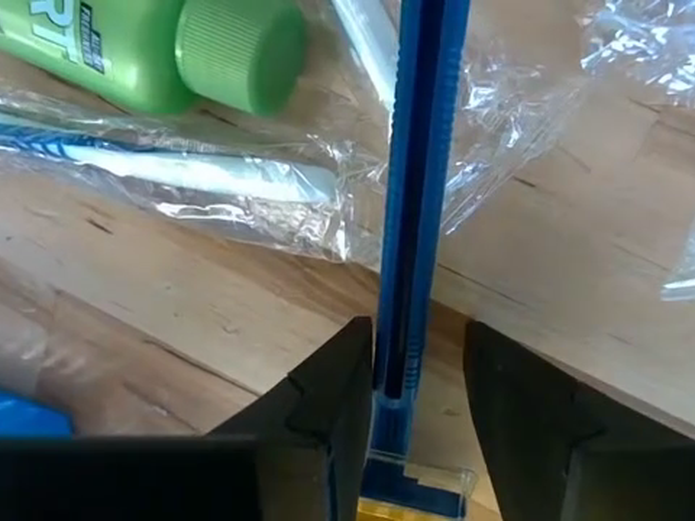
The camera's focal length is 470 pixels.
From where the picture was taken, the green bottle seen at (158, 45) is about 82 mm away.
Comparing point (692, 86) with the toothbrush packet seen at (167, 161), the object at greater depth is the toothbrush packet seen at (167, 161).
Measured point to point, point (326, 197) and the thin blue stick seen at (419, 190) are 21 mm apart.
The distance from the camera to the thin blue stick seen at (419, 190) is 78 mm.
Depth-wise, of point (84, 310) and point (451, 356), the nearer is point (451, 356).
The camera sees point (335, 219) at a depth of 92 mm.
